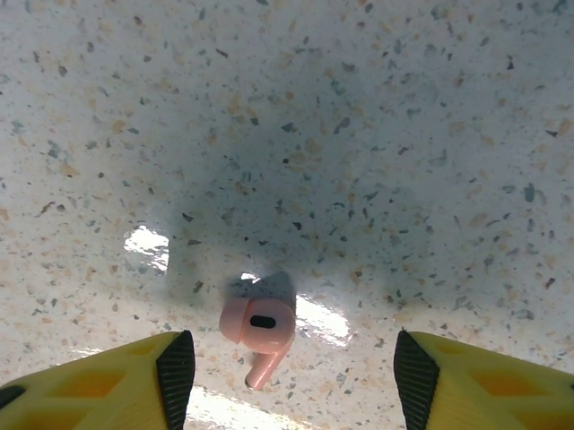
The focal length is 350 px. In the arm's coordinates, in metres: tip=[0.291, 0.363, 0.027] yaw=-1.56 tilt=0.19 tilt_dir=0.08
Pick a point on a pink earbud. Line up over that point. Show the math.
Pink earbud: at (262, 322)
Where the gripper would land: (293, 343)
Offset right in the image: about -0.009 m
Offset up in the image: about 0.006 m
Image right, in the arm's axes = (cos(yaw), sin(yaw)) = (cos(-1.56), sin(-1.56)) = (0.011, -1.000)
Image up, in the arm's axes = (-sin(yaw), cos(yaw)) = (1.000, 0.011)
Move = offset right * image right + offset up * image up = -0.009 * (0.011, -1.000) + 0.006 * (1.000, 0.011) = (0.006, 0.009) m
Goal = tip + move = (0.291, 0.363) + (0.006, 0.009) = (0.297, 0.372) m
Length of the move = sqrt(0.006^2 + 0.009^2) = 0.011 m
Lined up before moving (within 0.02 m)? 0.011 < 0.02, so yes
